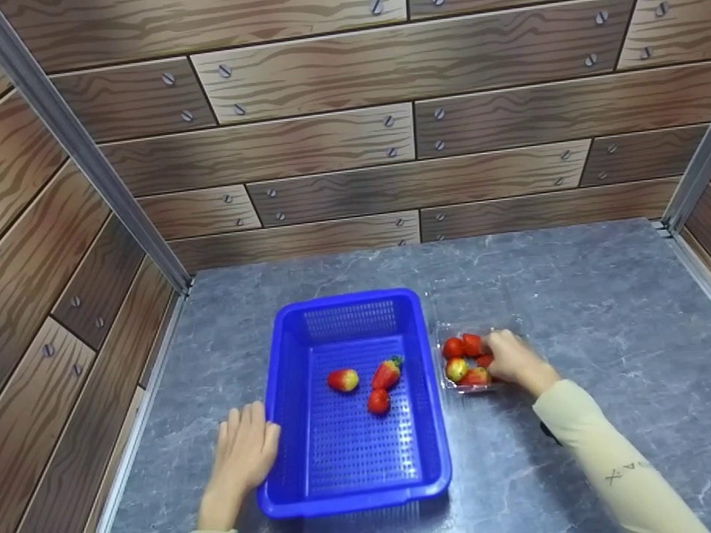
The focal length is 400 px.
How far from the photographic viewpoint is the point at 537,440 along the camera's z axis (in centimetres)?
63.7

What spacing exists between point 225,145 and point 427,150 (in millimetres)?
386

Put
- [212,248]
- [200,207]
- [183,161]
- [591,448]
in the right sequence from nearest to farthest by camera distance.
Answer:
[591,448] → [183,161] → [200,207] → [212,248]

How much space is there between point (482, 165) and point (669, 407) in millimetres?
536

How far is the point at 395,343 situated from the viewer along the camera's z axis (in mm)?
787

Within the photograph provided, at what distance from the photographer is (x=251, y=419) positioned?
2.027 feet

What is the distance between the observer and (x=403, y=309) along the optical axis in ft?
2.519

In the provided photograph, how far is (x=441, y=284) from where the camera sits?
0.864 meters

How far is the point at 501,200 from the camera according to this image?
870mm

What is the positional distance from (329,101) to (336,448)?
23.44 inches

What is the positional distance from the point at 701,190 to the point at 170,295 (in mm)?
1230

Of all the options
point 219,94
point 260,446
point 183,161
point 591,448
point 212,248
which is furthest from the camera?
point 212,248

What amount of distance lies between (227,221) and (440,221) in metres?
0.481

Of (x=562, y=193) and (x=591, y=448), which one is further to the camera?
(x=562, y=193)

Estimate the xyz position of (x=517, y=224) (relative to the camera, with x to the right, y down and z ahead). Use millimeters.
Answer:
(384, -100, 932)

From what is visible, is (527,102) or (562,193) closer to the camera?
(527,102)

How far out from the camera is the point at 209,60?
0.652 metres

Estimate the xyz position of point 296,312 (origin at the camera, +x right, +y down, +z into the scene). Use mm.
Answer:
(-109, 84, 756)

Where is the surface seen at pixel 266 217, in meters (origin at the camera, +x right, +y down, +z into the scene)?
(-0.195, -0.108, 0.901)

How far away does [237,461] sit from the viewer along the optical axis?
1.835 ft

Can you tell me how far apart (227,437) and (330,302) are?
0.919 feet

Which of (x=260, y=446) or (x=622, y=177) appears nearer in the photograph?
(x=260, y=446)

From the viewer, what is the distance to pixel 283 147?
776mm
